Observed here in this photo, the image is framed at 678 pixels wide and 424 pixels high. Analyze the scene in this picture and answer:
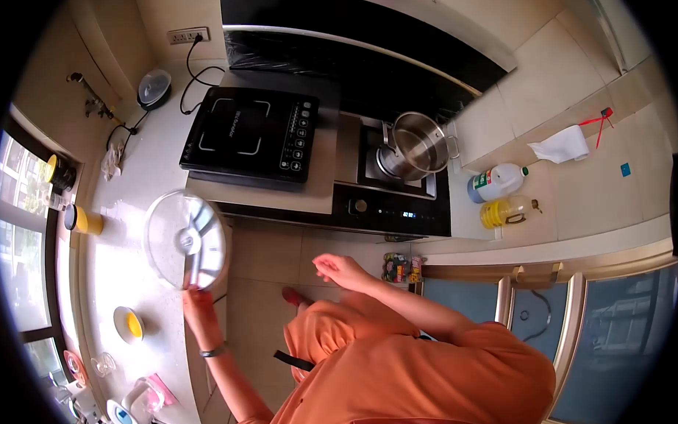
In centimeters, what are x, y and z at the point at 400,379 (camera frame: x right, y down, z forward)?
(7.1, 19.6, 20.5)

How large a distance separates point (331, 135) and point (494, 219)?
0.704m

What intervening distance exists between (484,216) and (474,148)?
11.26 inches

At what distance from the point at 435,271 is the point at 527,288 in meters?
0.765

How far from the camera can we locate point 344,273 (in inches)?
18.13

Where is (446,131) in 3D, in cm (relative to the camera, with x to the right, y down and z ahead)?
(47.9, -35.7, 88.3)

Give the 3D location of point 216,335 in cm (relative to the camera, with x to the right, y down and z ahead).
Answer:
(-24.0, 24.4, 34.9)

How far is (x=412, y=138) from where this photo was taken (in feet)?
2.329

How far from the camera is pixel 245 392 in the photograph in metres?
0.323

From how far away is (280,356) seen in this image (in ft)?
1.511

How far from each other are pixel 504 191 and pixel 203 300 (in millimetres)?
1009

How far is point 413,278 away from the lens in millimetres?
1283

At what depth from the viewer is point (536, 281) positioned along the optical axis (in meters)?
0.653

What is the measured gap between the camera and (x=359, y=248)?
1.504 metres

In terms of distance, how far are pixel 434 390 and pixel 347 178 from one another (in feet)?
2.077

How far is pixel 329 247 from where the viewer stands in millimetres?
1497

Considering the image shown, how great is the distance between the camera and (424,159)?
74.3 cm
